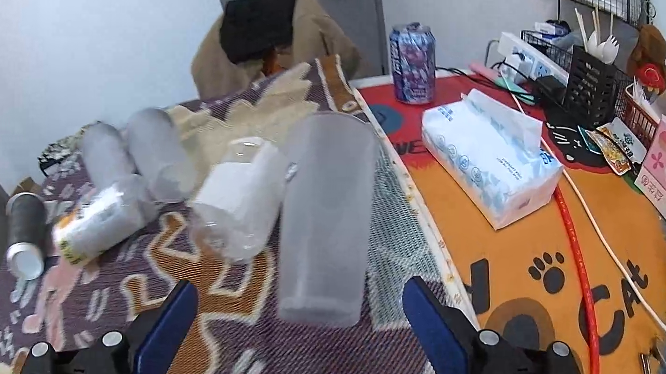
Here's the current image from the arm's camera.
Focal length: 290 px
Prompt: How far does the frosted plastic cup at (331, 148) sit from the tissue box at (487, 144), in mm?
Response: 143

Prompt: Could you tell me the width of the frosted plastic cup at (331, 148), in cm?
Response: 6.3

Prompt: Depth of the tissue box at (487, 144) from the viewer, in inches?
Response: 8.4

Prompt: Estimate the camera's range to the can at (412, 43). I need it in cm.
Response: 31.4

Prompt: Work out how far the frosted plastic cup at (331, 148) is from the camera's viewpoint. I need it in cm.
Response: 21.5

